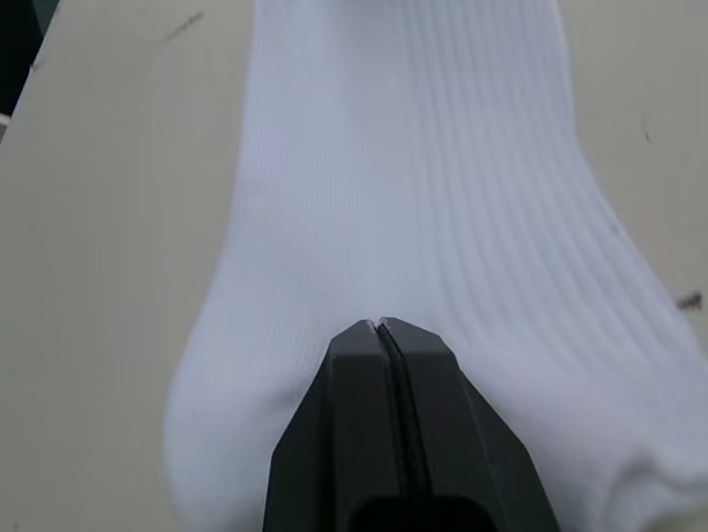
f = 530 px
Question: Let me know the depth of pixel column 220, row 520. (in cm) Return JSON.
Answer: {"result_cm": 8.0}

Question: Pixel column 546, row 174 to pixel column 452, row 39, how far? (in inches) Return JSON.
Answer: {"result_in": 2.0}

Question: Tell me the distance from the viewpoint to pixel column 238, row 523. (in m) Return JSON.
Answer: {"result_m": 0.079}

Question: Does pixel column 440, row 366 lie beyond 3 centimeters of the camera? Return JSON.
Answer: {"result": true}

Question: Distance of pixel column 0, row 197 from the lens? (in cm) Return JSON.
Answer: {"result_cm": 12.9}

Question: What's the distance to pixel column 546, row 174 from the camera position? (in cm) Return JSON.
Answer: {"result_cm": 12.1}

